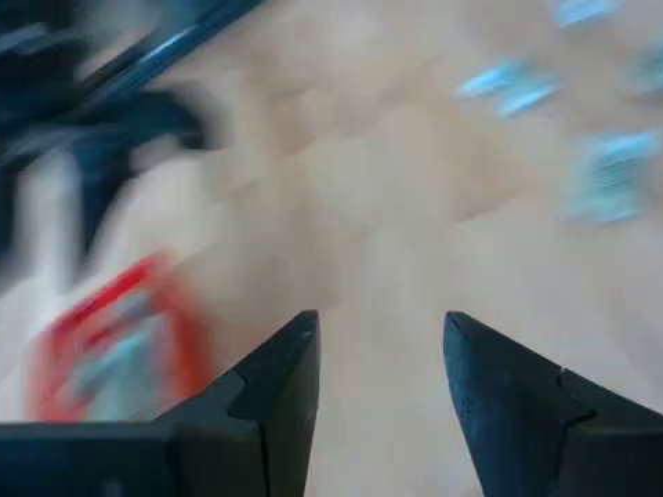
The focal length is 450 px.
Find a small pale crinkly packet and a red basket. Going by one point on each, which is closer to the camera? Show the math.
Small pale crinkly packet: at (616, 152), depth: about 25.5 cm
Red basket: at (79, 333), depth: about 32.9 cm
Comparison: 25.5 < 32.9
Closer: small pale crinkly packet
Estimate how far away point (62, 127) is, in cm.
23.1
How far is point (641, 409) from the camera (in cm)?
6.2
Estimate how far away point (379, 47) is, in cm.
40.3
